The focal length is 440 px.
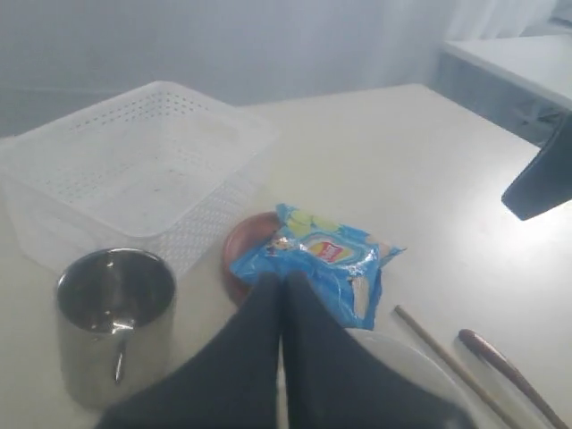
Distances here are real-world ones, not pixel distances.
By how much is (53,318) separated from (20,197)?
92 mm

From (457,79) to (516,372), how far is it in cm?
108.9

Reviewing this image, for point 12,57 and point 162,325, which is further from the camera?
point 12,57

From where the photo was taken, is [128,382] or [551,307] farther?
[551,307]

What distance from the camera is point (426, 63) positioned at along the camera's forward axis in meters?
1.262

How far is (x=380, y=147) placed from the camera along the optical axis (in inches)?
25.99

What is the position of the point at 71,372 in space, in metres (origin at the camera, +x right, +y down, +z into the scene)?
(-0.128, 0.107, 0.267)

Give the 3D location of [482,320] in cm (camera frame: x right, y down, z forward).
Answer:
(18.0, 11.4, 40.5)

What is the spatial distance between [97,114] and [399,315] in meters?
0.328

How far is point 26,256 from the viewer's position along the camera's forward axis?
37.0 centimetres

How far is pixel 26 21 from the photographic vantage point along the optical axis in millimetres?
672

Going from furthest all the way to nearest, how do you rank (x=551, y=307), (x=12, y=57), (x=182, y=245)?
(x=12, y=57) > (x=551, y=307) > (x=182, y=245)

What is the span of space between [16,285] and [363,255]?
0.274 meters

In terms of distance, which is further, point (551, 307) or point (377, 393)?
point (551, 307)

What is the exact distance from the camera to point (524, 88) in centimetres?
106.8

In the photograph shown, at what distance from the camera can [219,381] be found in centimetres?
6.4

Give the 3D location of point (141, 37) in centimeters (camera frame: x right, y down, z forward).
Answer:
(-25.1, -27.8, 78.0)

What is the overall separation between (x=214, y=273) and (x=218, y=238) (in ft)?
0.129

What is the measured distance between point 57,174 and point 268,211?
0.677ft

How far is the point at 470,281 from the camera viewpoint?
0.445 metres

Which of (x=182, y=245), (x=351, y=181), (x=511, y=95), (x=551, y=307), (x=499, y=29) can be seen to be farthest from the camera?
(x=499, y=29)

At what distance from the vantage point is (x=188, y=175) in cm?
50.2

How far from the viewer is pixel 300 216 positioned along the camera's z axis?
0.402 m
